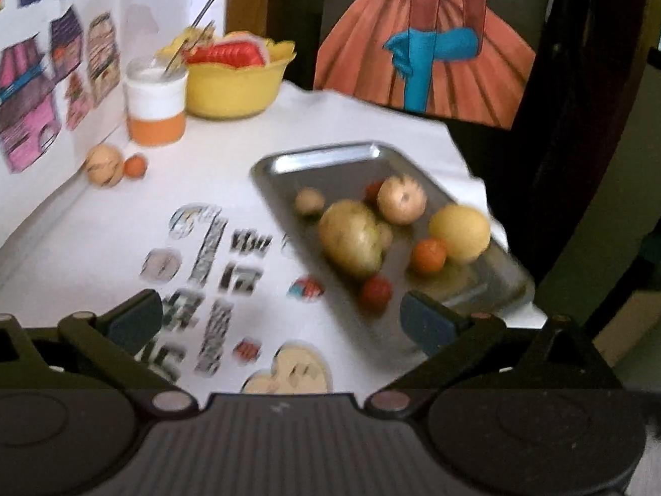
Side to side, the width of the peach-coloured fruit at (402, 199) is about 5.5 cm.
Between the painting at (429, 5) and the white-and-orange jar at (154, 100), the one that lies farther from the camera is the painting.
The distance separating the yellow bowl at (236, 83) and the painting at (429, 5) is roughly 59.9 cm.
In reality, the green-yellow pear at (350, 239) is 5.2 cm wide.
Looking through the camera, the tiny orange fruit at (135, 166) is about 40.9 cm away.
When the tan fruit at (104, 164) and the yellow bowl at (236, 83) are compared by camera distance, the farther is the yellow bowl.
